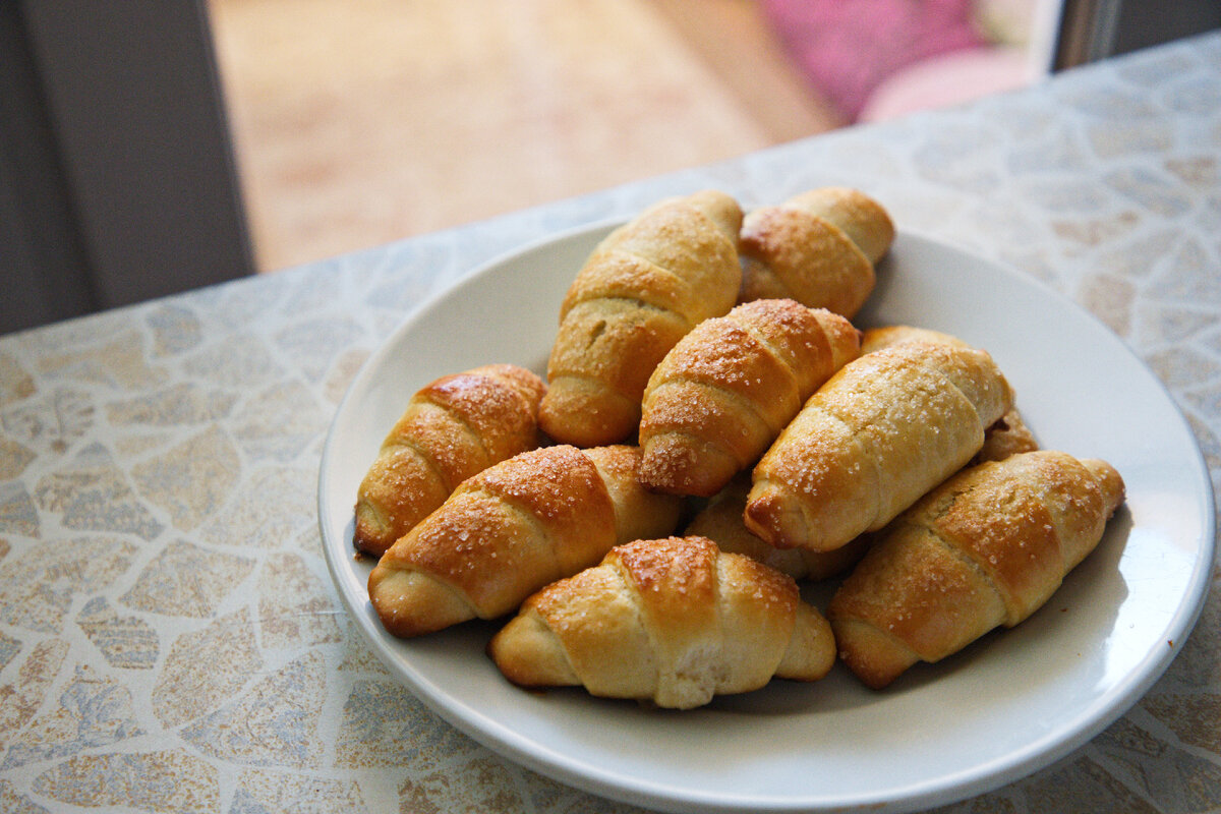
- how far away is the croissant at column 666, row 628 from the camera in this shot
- Looks like 0.441 metres.
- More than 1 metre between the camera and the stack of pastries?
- no
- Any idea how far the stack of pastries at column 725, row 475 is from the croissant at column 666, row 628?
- Close to 0.065 metres.
